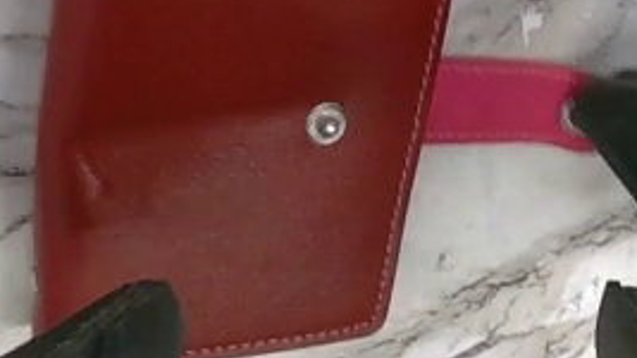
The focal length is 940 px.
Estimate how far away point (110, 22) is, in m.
0.15
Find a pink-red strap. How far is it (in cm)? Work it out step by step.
Position in the image: (492, 99)
Opposite edges: (509, 142), (514, 61)
Span in pixels = sqrt((514 - 509)**2 + (142 - 61)**2) = 81 px
True span ~ 2.0 cm
Distance from the camera = focal length * true span / span in pixels = 940 * 2.0 / 81 = 23.2 cm
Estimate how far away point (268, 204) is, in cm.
18.3
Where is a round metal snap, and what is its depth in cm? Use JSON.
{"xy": [328, 118], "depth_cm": 18.0}
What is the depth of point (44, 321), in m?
0.17
